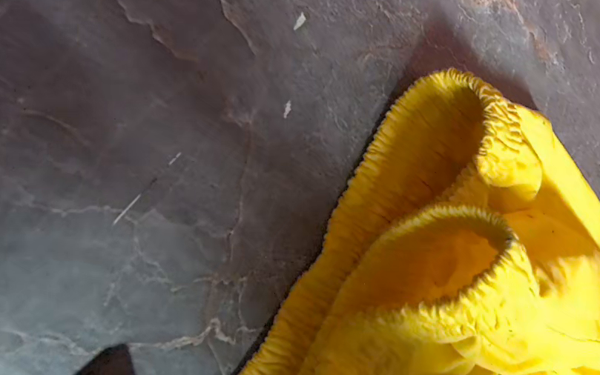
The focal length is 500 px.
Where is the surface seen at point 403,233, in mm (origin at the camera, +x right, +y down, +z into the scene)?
(37, 14, 175)

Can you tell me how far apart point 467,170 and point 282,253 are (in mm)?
75

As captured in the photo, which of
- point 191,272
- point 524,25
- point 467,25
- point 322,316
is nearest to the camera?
point 191,272

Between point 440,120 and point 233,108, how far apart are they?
0.087m

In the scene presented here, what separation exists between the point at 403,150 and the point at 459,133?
25 millimetres

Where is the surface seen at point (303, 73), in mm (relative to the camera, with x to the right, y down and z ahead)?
(2, -38, 177)

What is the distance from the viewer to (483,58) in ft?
0.772

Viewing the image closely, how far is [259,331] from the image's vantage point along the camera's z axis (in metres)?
0.199

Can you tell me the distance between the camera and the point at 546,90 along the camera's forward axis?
0.277m

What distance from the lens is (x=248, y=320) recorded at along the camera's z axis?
7.65 inches

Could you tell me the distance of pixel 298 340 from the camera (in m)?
0.198

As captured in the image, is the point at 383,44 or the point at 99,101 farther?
the point at 383,44

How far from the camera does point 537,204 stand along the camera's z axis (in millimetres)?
198

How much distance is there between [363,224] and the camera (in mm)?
203

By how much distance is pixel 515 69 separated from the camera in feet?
0.834

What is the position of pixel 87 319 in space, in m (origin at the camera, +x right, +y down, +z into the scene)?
(-0.057, 0.032, 0.161)

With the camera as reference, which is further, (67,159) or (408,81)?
(408,81)

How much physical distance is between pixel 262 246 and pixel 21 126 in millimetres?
84

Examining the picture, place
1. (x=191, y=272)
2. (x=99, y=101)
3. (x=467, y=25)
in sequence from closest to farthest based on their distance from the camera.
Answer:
(x=99, y=101)
(x=191, y=272)
(x=467, y=25)

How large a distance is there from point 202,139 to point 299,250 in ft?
0.193

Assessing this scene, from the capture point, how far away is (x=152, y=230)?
0.537 feet

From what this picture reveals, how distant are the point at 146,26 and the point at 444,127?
121 millimetres

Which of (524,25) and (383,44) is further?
(524,25)
